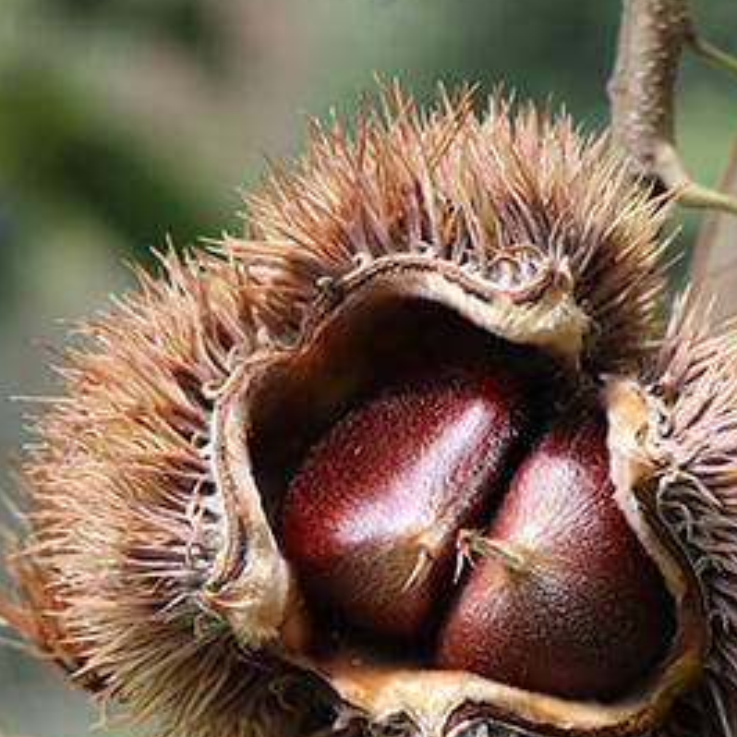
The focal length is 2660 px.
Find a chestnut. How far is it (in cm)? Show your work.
Pixel: (561, 580)
Edge pixels: (555, 694), (572, 419)
Size in pixels = sqrt((572 - 555)^2 + (694 - 419)^2) = 276 px
Physical size: about 2.5 cm
Distance = focal length * physical size / size in pixels = 2660 * 2.5 / 276 = 24.1 cm
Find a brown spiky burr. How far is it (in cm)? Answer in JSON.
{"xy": [461, 519], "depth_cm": 24.4}
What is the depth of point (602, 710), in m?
0.240
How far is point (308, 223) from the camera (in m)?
0.248
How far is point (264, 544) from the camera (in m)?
0.243
